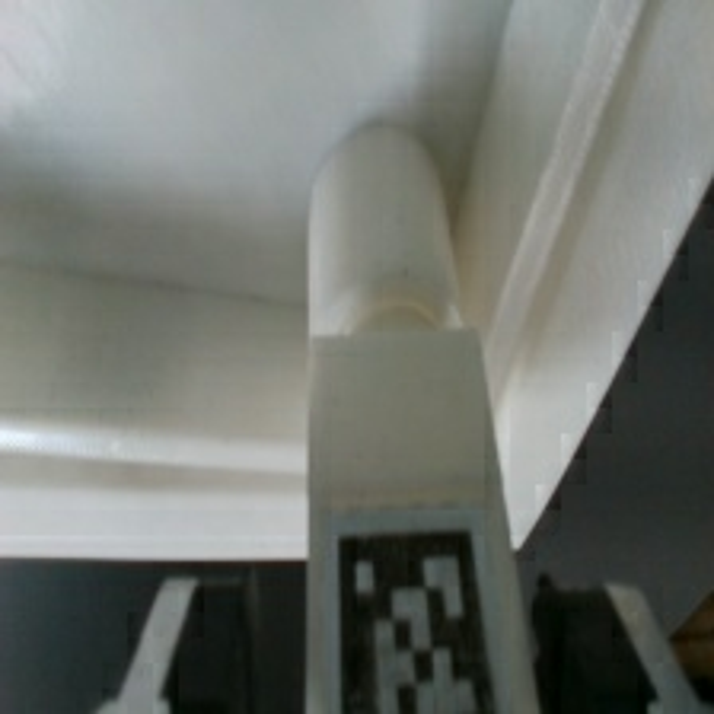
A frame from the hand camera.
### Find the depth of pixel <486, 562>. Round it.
3in

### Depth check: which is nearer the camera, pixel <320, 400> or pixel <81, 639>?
pixel <320, 400>

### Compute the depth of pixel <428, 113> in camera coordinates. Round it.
4in

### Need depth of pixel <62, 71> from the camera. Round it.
4in

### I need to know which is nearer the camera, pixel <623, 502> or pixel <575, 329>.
pixel <575, 329>

